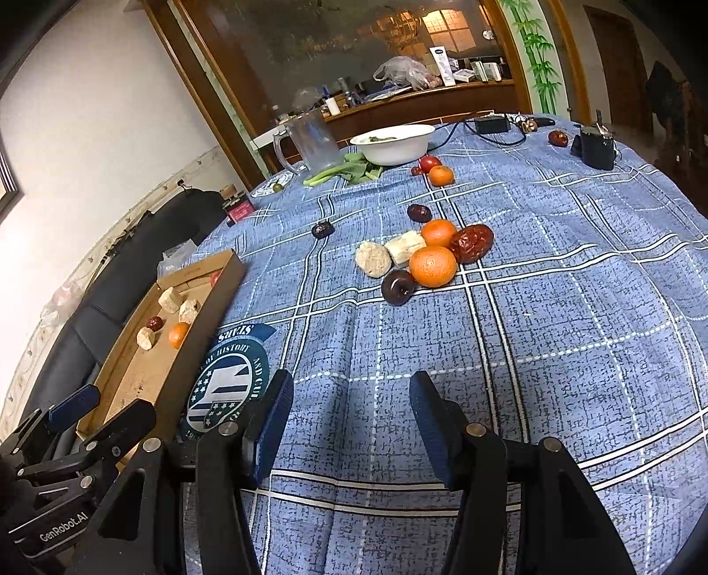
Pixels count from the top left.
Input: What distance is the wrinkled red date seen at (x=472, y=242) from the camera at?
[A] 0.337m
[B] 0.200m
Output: B
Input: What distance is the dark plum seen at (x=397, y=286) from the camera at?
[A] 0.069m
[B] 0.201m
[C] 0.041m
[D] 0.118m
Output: B
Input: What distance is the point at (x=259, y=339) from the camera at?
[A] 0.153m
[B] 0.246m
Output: B
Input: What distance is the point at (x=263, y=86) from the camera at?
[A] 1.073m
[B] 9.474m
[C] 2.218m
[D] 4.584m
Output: A
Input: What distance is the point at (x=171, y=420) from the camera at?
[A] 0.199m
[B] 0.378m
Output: A
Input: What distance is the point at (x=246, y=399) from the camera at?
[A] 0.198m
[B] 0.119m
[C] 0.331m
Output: A
